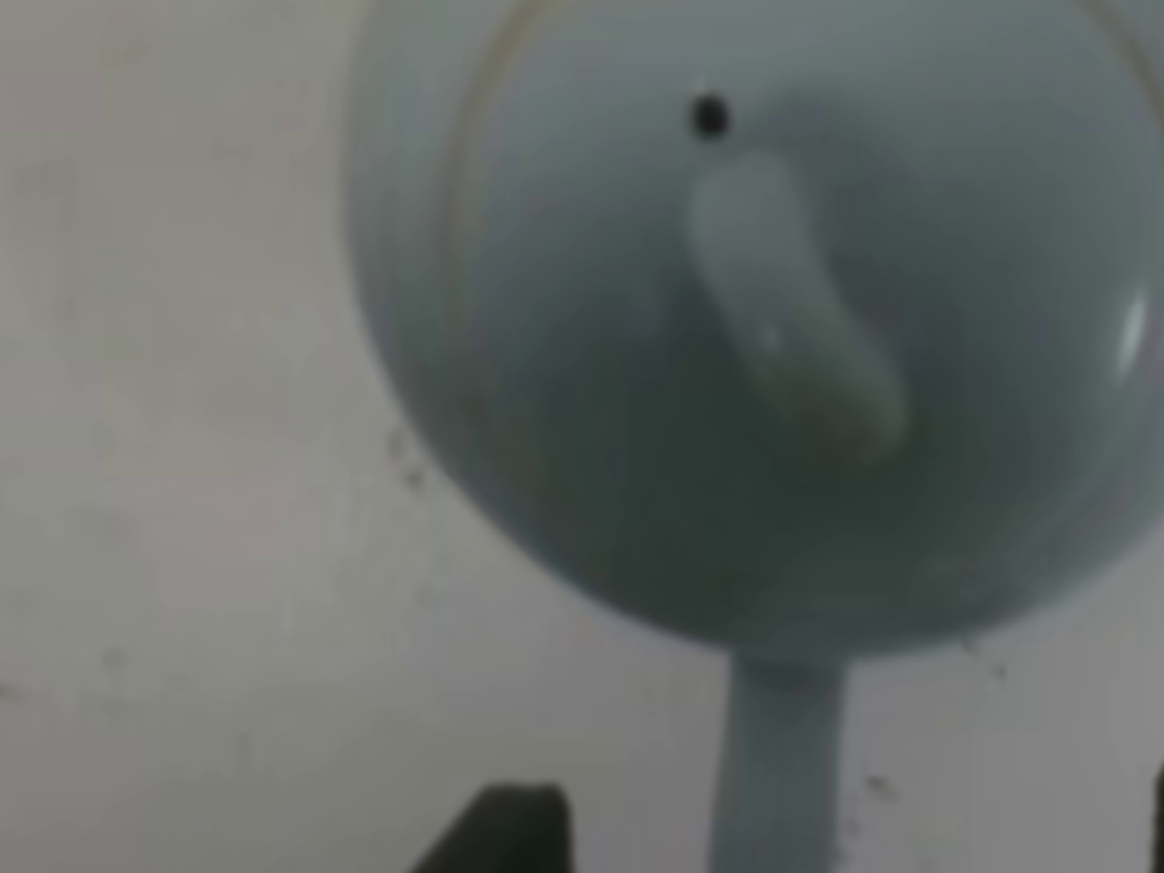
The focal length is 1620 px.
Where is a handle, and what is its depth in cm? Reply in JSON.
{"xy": [775, 809], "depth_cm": 19.6}
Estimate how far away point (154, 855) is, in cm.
20.4
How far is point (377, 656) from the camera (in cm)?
19.3
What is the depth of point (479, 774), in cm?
19.8
